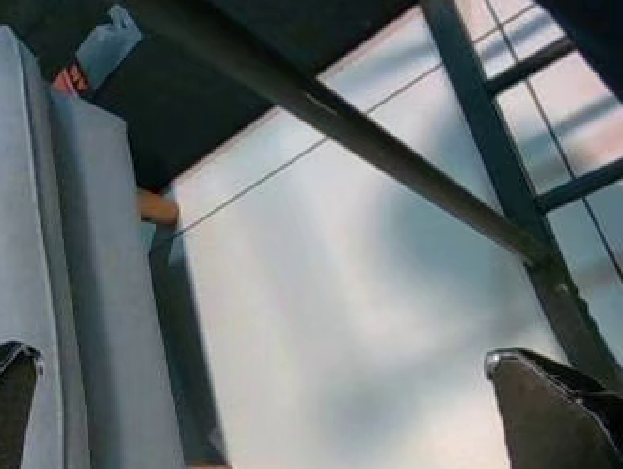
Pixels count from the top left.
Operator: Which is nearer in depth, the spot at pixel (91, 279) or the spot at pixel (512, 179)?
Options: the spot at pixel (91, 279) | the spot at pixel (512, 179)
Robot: the spot at pixel (512, 179)
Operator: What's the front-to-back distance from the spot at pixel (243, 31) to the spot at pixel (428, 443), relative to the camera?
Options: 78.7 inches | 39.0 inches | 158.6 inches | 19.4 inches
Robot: 19.4 inches
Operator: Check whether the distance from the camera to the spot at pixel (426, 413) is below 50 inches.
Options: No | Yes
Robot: Yes
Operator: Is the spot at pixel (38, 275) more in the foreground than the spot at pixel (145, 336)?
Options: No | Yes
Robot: Yes
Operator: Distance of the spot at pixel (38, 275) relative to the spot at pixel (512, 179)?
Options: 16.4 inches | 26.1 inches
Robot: 16.4 inches
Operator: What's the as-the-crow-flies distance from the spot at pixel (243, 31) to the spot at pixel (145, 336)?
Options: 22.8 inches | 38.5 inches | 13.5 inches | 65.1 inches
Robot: 22.8 inches
